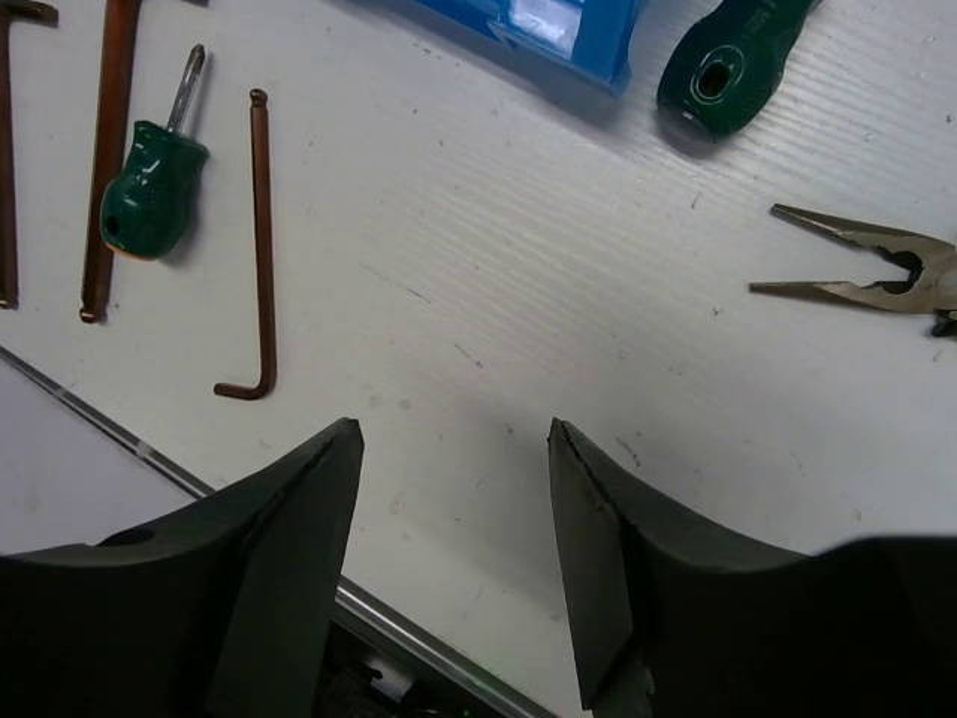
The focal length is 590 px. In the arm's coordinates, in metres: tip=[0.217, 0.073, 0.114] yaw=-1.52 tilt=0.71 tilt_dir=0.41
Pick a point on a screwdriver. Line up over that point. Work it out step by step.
Screwdriver: at (144, 213)
Going straight down, the gripper lands at: (538, 353)
Gap right in the image: about -0.172 m
Gap up in the image: about 0.057 m
Image right, in the arm's axes = (cos(yaw), sin(yaw)) = (cos(-1.52), sin(-1.52)) = (0.051, -0.999)
Image up, in the arm's axes = (-sin(yaw), cos(yaw)) = (0.999, 0.051)
Move = gap right * image right + gap up * image up = -0.172 * (0.051, -0.999) + 0.057 * (0.999, 0.051) = (0.048, 0.175) m
New position = tip + move = (0.217, 0.073) + (0.048, 0.175) = (0.265, 0.248) m
Distance to move = sqrt(0.048^2 + 0.175^2) = 0.181 m
Lined up already (within 0.02 m)? 0.181 >= 0.02, so no
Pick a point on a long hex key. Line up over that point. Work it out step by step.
Long hex key: at (257, 112)
Going straight down, the gripper lands at: (538, 353)
Gap right in the image: about -0.127 m
Gap up in the image: about 0.101 m
Image right, in the arm's axes = (cos(yaw), sin(yaw)) = (cos(-1.52), sin(-1.52)) = (0.051, -0.999)
Image up, in the arm's axes = (-sin(yaw), cos(yaw)) = (0.999, 0.051)
Move = gap right * image right + gap up * image up = -0.127 * (0.051, -0.999) + 0.101 * (0.999, 0.051) = (0.094, 0.132) m
New position = tip + move = (0.217, 0.073) + (0.094, 0.132) = (0.311, 0.205) m
Distance to move = sqrt(0.094^2 + 0.132^2) = 0.162 m
Lined up already (within 0.02 m)? 0.162 >= 0.02, so no
